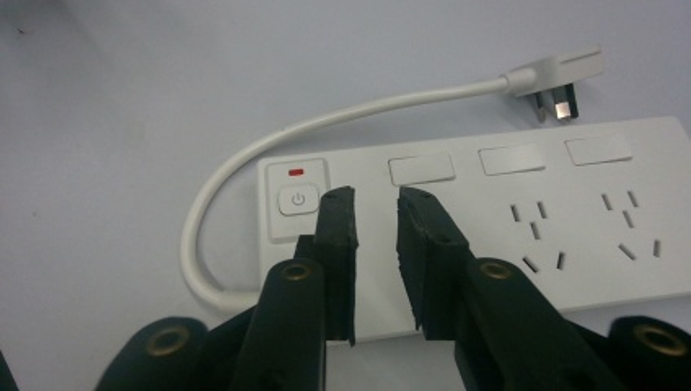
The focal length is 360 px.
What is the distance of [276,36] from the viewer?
229 millimetres

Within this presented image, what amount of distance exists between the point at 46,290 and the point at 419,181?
184 mm

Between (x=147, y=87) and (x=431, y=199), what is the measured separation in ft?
0.647

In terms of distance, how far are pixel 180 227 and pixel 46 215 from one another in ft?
0.232

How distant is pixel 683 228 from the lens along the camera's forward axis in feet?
0.513

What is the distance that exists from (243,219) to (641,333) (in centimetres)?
16.1

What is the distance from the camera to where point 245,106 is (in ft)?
0.683

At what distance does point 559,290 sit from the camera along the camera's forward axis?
0.147 meters

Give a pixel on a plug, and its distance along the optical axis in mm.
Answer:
(559, 77), 177 mm

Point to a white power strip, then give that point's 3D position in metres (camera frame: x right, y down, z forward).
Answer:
(571,237), at (0.099, 0.019, 0.155)

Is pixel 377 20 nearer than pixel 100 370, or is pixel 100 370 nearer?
pixel 100 370

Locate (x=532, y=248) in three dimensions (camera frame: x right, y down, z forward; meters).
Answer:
(0.081, 0.023, 0.153)

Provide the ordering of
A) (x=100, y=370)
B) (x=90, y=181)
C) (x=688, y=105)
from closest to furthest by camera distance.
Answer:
(x=100, y=370) < (x=90, y=181) < (x=688, y=105)

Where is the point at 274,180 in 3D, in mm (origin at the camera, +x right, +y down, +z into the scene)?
(-32, -7, 163)

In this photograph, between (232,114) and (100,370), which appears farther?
(232,114)

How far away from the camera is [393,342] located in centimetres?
16.1

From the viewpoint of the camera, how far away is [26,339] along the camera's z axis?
0.524 ft

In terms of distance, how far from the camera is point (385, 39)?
0.749 feet

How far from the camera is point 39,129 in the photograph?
0.201 m
